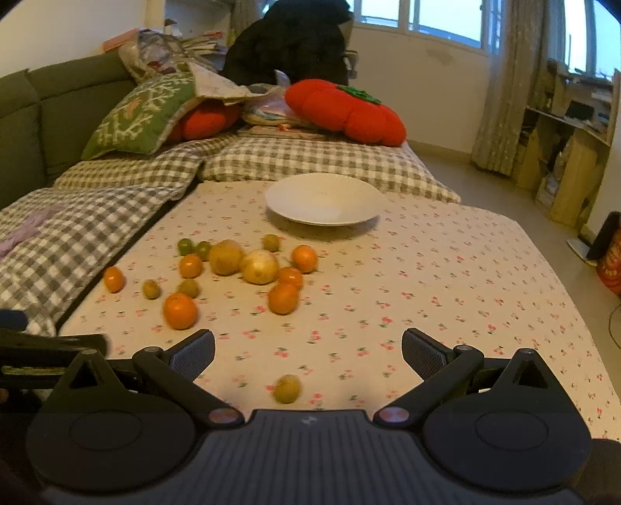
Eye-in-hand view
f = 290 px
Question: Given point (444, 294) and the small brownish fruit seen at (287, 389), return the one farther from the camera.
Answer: point (444, 294)

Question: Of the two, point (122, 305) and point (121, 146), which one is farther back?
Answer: point (121, 146)

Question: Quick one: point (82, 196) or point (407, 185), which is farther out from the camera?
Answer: point (407, 185)

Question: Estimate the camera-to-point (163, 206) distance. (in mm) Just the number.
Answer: 539

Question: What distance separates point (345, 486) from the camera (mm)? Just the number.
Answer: 37

